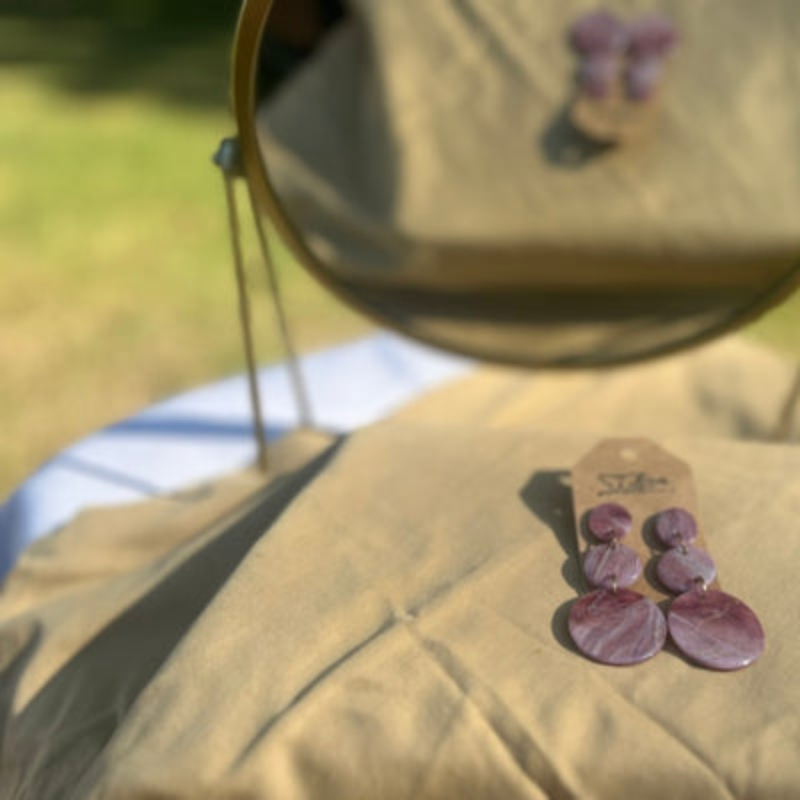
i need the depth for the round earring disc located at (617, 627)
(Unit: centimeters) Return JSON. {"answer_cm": 47.2}
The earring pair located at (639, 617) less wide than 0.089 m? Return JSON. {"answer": true}
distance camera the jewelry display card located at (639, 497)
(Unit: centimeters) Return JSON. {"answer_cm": 52.2}
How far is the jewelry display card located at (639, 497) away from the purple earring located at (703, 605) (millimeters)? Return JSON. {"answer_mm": 55}
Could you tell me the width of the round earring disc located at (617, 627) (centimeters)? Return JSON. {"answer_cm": 2.9}
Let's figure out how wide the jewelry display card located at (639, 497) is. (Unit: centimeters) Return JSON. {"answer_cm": 4.2}
